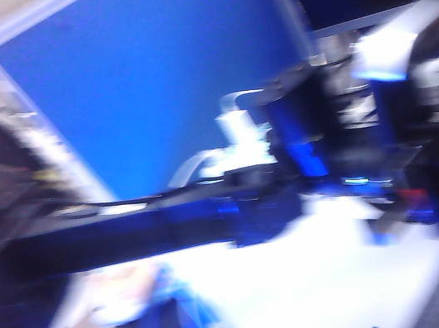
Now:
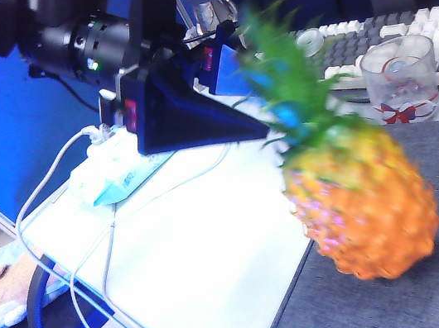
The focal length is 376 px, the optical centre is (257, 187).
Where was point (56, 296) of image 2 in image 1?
[169, 299]
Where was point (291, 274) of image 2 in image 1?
[409, 317]
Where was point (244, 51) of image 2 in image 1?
hidden
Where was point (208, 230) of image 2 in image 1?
[319, 259]
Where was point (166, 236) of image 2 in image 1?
[278, 259]
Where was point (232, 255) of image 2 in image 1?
[344, 287]
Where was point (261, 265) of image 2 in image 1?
[375, 302]
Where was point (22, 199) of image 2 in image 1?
hidden
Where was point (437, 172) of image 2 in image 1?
out of view
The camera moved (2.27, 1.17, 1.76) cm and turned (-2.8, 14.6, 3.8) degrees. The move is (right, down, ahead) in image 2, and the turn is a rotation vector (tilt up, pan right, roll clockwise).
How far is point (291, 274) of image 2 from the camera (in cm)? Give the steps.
Match in image 1: (409, 317)
Lens distortion: small
Without the rotation = (409, 317) rotated by (2.8, -14.6, -3.8) degrees = (311, 282)
Disparity in x = 311 - 291 = 20 px
Pixels from centre = 311 - 257 = 54 px
Depth = (focal length * move right - pixels from centre * move ahead) / disparity = (376 * 2.27 - 54 * 1.76) / 20 = (853.52 - 95.04) / 20 = 758.48 / 20 = 37.9 cm
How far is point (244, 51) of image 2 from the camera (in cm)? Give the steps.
Match in image 1: hidden, so can't triangulate
Estimated depth ~ 31.8 cm
